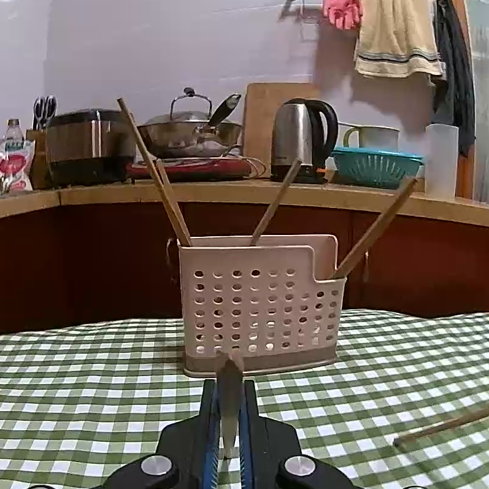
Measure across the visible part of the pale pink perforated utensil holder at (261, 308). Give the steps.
Real size ≈ 18.1 cm
Opposite edges: (181, 308), (343, 301)
Size in pixels = sqrt((343 - 181)^2 + (308 - 301)^2) = 162 px
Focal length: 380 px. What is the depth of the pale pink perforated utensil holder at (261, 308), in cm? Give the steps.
Depth = focal length * real size / size in pixels = 380 * 18.1 / 162 = 42.5 cm
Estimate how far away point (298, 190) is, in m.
0.727
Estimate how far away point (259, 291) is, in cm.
38.9
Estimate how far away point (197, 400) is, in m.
0.368
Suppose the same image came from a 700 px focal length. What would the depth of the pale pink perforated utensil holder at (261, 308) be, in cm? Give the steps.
Depth = focal length * real size / size in pixels = 700 * 18.1 / 162 = 78.2 cm
